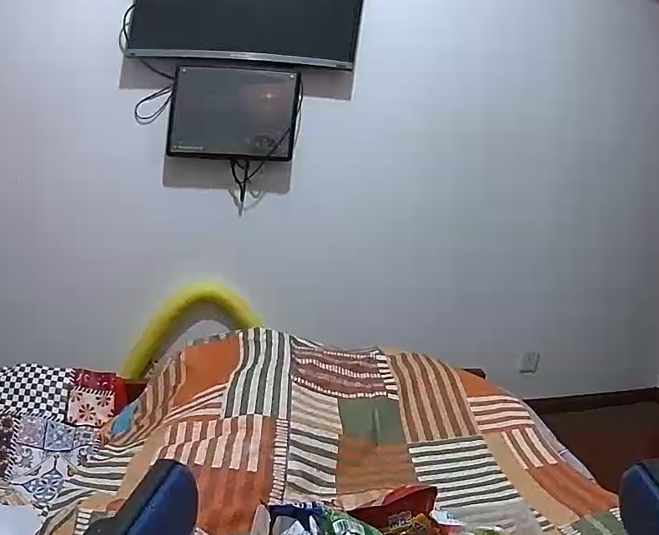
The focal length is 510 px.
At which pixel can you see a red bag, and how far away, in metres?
(405,511), 0.379 metres

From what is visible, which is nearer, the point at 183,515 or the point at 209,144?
the point at 183,515

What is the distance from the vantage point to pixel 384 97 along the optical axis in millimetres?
1639

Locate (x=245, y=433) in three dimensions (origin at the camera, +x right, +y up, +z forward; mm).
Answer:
(-122, -229, 688)

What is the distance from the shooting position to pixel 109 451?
68.4 cm

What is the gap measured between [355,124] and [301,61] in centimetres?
28.2

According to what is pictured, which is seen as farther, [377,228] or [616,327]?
[616,327]

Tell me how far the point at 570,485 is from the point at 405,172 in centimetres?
128.4

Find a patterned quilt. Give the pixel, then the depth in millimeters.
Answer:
(19, 429), 887 millimeters

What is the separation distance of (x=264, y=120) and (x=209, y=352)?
0.835 meters

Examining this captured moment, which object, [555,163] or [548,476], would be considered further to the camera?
[555,163]

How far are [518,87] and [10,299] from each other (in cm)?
194.0

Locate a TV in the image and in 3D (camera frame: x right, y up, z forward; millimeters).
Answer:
[245, 2], at (-285, 822, 1430)

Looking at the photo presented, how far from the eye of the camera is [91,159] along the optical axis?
1.512 m

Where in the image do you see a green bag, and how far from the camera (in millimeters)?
[349, 533], 325 millimeters

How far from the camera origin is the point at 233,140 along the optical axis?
4.958 feet

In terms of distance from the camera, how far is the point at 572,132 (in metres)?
1.779

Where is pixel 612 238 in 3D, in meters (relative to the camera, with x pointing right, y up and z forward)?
(1.171, 0.142, 1.911)

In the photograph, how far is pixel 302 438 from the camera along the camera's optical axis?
0.704 meters

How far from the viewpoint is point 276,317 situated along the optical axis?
1731mm

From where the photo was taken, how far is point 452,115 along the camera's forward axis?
66.49 inches
